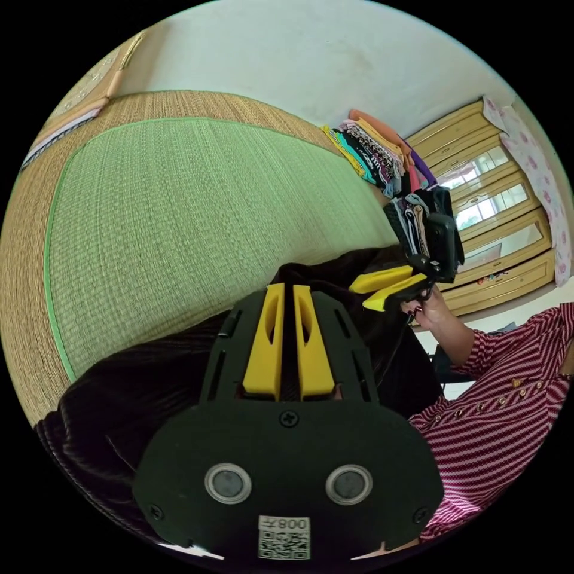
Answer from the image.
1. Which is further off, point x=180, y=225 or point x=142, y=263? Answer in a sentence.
Point x=180, y=225 sits farther back.
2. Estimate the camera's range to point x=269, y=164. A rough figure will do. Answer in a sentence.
That's 317mm.
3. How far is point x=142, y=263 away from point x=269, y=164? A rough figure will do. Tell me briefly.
Roughly 332mm in a straight line.
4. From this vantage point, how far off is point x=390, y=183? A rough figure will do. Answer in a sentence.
It's about 819mm away.
